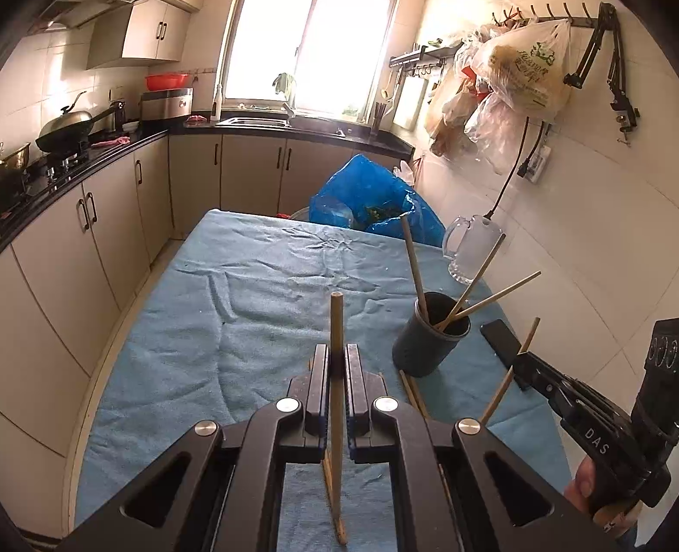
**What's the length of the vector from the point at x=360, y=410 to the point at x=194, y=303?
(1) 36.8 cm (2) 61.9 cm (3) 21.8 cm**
(1)

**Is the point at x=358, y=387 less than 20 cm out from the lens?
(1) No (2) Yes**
(2)

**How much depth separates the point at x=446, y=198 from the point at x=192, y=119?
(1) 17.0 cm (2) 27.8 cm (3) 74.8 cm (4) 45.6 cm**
(2)

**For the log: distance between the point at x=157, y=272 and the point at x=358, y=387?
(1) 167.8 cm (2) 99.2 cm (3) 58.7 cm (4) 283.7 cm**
(1)

